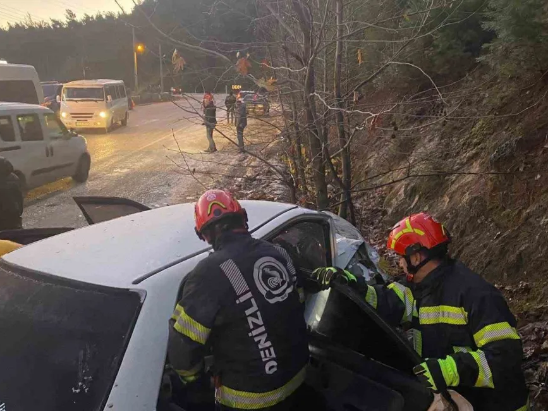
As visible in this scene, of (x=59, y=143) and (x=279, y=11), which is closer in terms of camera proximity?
(x=279, y=11)

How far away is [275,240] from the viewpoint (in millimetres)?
3212

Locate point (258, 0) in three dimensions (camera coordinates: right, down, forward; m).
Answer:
(-0.19, -2.49, 6.20)

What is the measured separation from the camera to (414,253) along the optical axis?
8.68 feet

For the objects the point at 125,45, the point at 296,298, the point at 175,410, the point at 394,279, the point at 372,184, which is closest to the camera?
the point at 175,410

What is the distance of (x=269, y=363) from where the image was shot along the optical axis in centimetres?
224

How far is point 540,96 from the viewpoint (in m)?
6.30

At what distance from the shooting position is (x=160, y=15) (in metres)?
7.69

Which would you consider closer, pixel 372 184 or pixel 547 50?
pixel 547 50

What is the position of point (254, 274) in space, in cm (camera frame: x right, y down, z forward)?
(-8, 30, 221)

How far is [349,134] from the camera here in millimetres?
6236

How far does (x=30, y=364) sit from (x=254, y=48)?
5.42 m

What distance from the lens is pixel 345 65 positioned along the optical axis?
6393 mm

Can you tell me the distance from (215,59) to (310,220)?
383cm

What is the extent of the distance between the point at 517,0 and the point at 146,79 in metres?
45.4

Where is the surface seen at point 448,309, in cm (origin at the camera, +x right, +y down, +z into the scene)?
(86, 51, 247)

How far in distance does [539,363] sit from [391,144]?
20.2ft

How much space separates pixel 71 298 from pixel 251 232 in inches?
43.2

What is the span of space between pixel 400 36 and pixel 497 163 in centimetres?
250

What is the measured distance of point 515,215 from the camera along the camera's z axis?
541 centimetres

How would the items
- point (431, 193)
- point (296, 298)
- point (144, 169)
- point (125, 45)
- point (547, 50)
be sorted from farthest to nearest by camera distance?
point (125, 45)
point (144, 169)
point (431, 193)
point (547, 50)
point (296, 298)

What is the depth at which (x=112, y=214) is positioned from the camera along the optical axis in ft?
15.1

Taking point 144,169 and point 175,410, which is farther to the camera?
point 144,169
